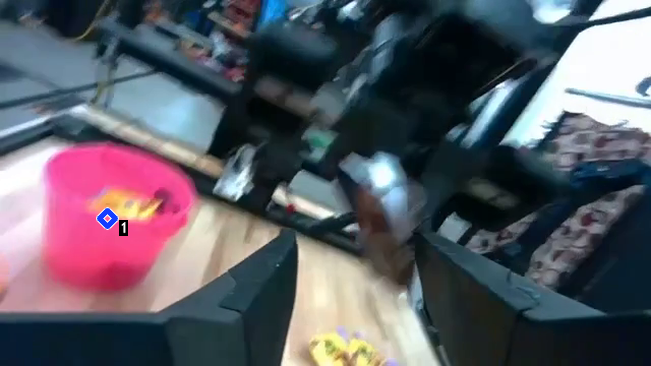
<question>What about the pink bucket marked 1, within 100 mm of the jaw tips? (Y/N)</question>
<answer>N</answer>
